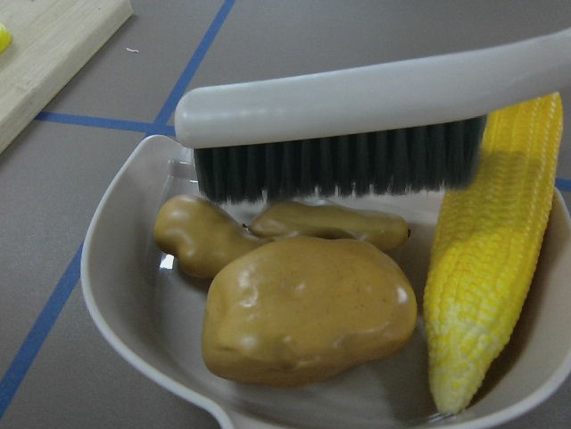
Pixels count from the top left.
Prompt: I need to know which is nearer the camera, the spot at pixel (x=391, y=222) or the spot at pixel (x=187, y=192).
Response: spot at pixel (x=391, y=222)

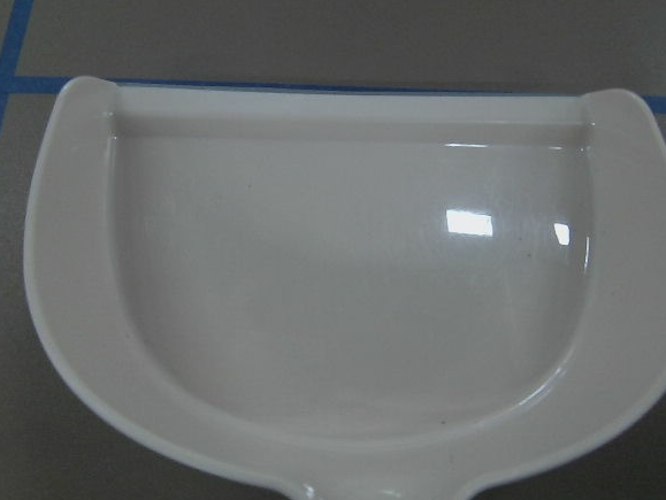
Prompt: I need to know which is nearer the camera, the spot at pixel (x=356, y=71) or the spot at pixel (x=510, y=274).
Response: spot at pixel (x=510, y=274)

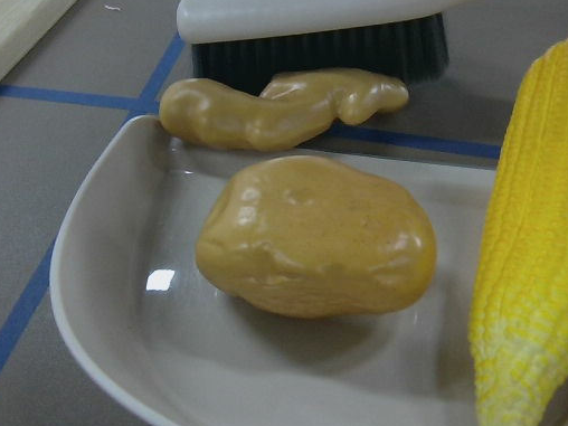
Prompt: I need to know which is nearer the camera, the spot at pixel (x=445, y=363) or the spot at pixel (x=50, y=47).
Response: spot at pixel (x=445, y=363)

